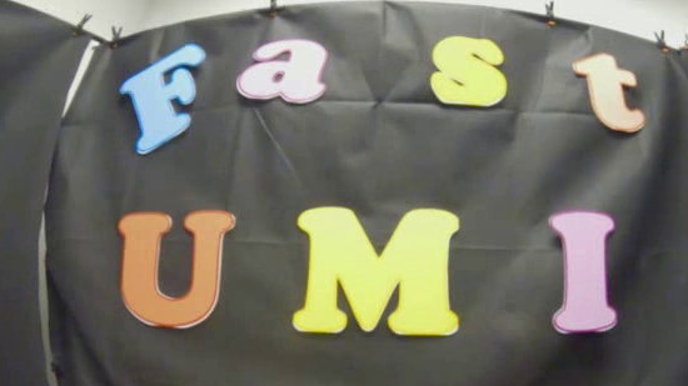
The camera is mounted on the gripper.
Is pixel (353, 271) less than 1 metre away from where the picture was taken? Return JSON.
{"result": true}
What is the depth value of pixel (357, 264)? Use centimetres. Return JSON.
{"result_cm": 81.9}
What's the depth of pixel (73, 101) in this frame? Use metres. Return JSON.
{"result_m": 1.094}
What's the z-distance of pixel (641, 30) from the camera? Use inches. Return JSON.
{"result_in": 35.7}
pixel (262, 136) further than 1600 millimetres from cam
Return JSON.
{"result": false}
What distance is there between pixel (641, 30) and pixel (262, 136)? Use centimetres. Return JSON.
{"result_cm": 113.9}
